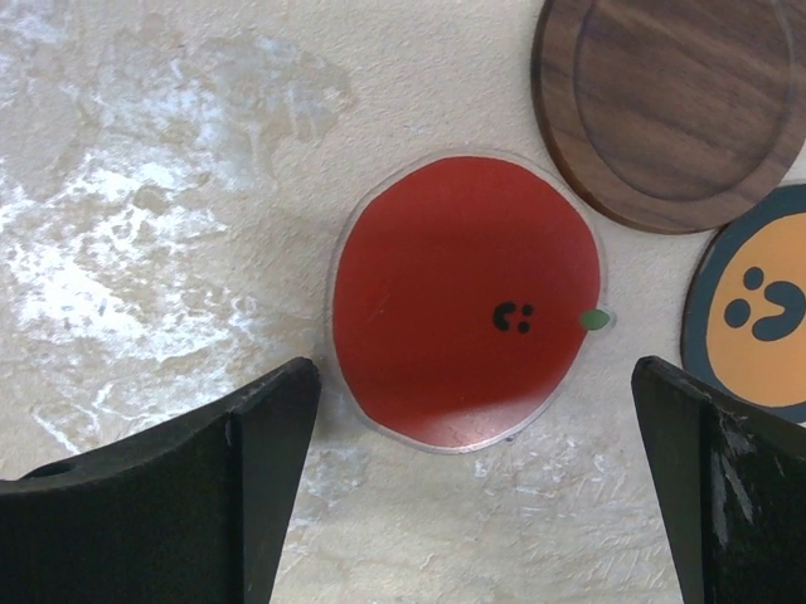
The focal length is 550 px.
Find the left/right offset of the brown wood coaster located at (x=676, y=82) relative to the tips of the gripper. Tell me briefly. For the brown wood coaster located at (x=676, y=82): 5.8 centimeters right.
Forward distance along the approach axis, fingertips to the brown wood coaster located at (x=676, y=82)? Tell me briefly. That'd be 6.7 centimeters.
